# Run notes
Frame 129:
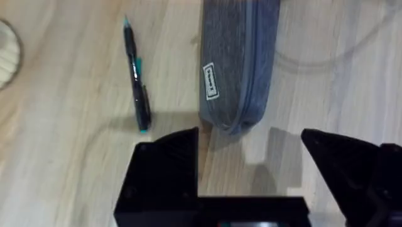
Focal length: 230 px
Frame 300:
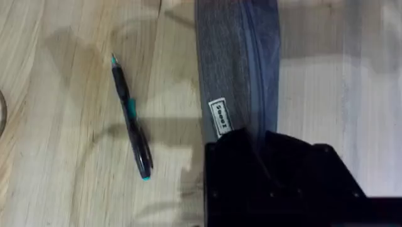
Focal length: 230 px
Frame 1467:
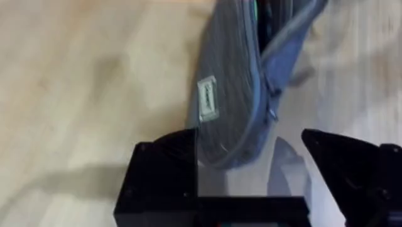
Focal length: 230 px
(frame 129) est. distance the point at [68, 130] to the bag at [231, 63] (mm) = 207
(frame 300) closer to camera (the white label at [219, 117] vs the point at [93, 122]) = white label at [219, 117]
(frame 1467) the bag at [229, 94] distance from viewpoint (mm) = 180
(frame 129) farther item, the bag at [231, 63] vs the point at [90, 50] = point at [90, 50]
